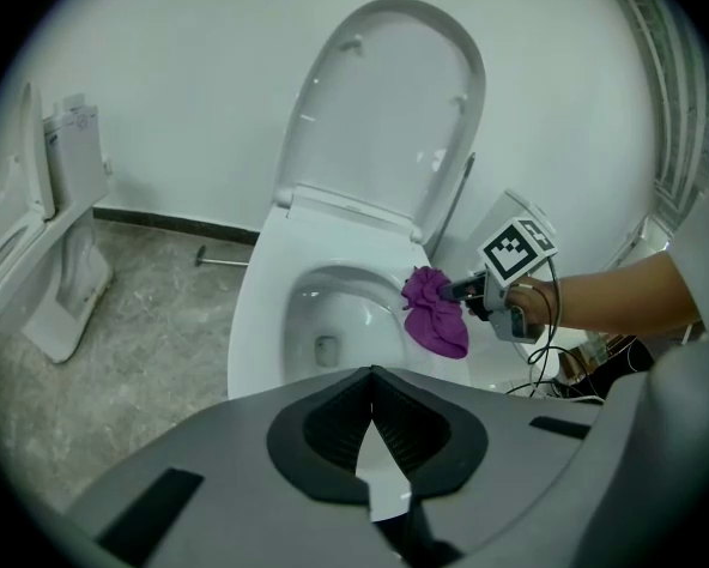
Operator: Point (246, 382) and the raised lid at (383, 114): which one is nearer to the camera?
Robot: The nearer one is point (246, 382).
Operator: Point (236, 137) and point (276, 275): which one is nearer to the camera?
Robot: The nearer one is point (276, 275).
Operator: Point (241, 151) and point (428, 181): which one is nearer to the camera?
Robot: The nearer one is point (428, 181).
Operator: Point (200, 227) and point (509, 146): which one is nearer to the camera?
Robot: The nearer one is point (509, 146).
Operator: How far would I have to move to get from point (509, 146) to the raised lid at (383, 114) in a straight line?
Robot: About 0.755m apart.
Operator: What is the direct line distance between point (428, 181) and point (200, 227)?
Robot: That's roughly 1.065m.
